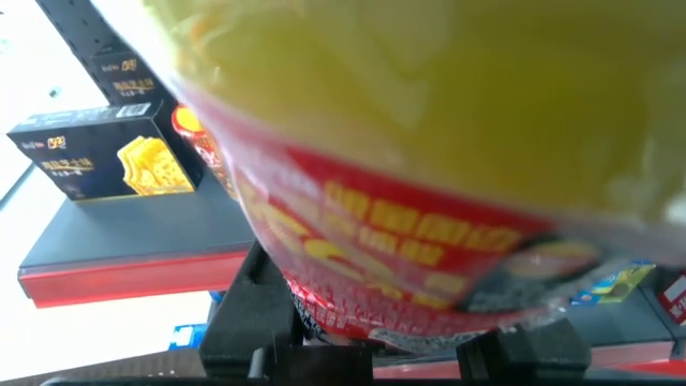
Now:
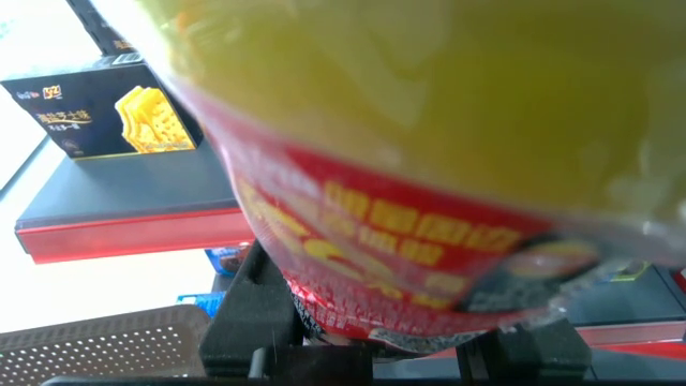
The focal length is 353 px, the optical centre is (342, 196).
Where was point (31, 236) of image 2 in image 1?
[34, 281]
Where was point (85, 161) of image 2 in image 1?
[86, 203]
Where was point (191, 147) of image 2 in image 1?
[190, 190]
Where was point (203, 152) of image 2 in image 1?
[202, 193]
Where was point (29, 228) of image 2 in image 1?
[32, 274]
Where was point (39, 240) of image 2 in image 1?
[41, 285]
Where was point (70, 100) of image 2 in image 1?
[73, 149]
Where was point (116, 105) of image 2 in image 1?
[118, 153]
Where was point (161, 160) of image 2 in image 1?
[161, 201]
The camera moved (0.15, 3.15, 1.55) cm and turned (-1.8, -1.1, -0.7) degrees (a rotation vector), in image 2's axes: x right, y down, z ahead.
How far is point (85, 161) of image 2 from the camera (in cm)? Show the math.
Match in image 1: (86, 203)
Lens distortion: small
Corrected for the turn = (86, 203) rotated by (1.8, 1.1, 0.7) degrees = (96, 189)
Parallax in y = 189 - 161 = 28 px
Pixels from centre = 189 - 196 = -7 px
Depth = (focal length * move down - pixels from centre * move ahead) / parallax = (353 * 3.15 - (-7) * 1.55) / 28 = (1111.95 - (-10.85)) / 28 = 1122.8 / 28 = 40.1 cm
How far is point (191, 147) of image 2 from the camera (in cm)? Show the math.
Match in image 1: (190, 190)
Lens distortion: small
Corrected for the turn = (190, 190) rotated by (1.8, 1.1, 0.7) degrees = (198, 177)
Parallax in y = 177 - 147 = 30 px
Pixels from centre = 177 - 196 = -19 px
Depth = (focal length * move down - pixels from centre * move ahead) / parallax = (353 * 3.15 - (-19) * 1.55) / 30 = (1111.95 - (-29.45)) / 30 = 1141.4 / 30 = 38.0 cm
